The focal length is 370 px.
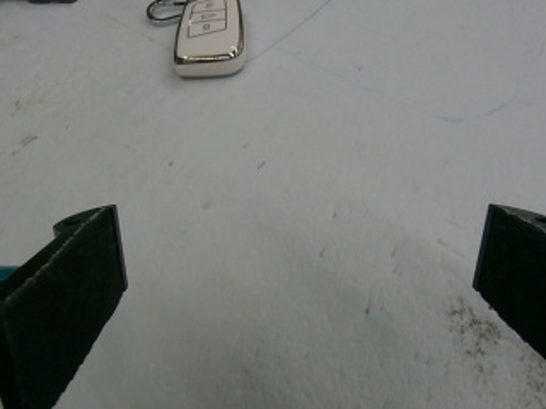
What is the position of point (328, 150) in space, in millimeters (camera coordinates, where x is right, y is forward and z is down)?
(27, 181, -26)

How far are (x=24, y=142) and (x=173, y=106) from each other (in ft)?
0.263

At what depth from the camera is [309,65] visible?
217 millimetres

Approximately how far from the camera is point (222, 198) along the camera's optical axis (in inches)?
6.58

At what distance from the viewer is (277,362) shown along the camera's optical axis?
130 millimetres

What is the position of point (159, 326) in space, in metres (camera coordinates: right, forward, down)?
(-0.042, 0.137, 0.046)

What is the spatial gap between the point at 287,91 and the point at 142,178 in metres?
0.092

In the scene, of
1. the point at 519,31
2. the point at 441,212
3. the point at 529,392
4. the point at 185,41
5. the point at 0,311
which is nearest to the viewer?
the point at 0,311

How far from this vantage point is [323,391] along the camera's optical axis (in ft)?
0.409

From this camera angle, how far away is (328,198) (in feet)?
0.546

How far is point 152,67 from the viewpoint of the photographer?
0.220 metres

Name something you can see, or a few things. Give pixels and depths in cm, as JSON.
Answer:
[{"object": "silver key fob", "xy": [209, 38], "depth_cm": 20.8}]

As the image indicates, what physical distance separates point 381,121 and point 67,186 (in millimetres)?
158

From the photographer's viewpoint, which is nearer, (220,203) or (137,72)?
(220,203)

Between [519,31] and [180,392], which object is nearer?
[180,392]

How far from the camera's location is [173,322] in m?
0.138

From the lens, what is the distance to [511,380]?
12.5cm

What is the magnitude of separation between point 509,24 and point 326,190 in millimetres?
172
